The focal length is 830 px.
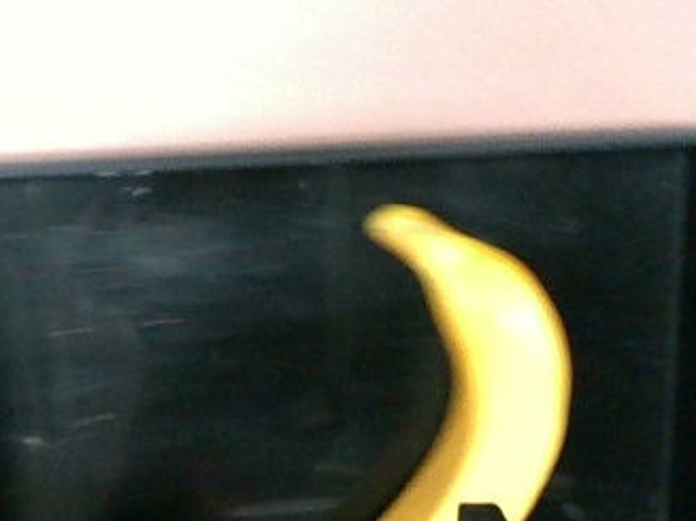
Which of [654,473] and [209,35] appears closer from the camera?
[209,35]

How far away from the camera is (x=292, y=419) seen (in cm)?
34.4

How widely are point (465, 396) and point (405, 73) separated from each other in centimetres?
12.6

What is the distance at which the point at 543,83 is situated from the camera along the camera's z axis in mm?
329

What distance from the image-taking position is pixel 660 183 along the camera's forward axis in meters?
0.341

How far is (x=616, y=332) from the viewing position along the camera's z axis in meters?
0.356

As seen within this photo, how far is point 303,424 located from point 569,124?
16.2 cm

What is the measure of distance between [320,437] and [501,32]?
178mm

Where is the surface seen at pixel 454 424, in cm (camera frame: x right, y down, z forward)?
(4.2, 6.5, 34.0)

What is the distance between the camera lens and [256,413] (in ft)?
1.121

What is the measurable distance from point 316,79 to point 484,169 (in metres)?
0.075

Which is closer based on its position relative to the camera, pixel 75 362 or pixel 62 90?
pixel 62 90

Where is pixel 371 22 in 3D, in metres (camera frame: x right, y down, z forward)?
(0.008, -0.091, 0.312)

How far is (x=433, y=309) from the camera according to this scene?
13.40 inches

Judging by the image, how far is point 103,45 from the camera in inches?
11.73

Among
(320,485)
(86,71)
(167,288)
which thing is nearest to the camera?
(86,71)

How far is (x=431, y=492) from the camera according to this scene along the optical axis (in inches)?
12.86
